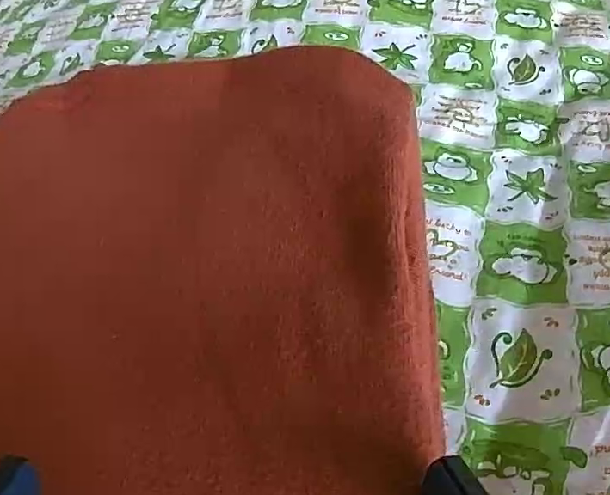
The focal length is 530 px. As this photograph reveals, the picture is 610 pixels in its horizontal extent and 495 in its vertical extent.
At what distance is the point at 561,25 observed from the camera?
29.7 centimetres

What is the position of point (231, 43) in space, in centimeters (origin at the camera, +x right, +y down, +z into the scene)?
(-4.5, -13.8, 33.4)

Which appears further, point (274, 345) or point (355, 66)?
point (355, 66)

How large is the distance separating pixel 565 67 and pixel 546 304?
0.17 metres

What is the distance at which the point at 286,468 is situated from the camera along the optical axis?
119 mm

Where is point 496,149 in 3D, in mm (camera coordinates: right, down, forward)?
(98, -51, 255)

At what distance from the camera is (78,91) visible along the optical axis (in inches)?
10.77

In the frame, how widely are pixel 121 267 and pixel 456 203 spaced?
0.481ft

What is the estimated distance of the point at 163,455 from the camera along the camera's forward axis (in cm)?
12.2

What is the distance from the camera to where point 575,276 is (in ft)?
0.64

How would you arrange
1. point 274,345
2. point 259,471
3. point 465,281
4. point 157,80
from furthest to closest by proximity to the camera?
1. point 157,80
2. point 465,281
3. point 274,345
4. point 259,471

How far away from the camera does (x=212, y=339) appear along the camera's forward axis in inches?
5.68

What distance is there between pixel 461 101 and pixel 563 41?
94 mm

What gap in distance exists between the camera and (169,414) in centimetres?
13.0

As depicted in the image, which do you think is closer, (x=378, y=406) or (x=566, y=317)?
(x=378, y=406)

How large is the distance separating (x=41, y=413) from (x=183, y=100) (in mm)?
158

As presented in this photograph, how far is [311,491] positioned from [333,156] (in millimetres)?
113

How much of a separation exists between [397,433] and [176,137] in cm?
15.2

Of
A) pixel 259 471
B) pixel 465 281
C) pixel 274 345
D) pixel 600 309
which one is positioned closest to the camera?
pixel 259 471

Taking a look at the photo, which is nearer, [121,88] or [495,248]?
[495,248]

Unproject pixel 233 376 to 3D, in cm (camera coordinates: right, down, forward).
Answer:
(-1.9, 3.4, 13.6)

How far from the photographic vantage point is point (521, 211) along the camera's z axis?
227mm

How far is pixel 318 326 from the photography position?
14.4 centimetres
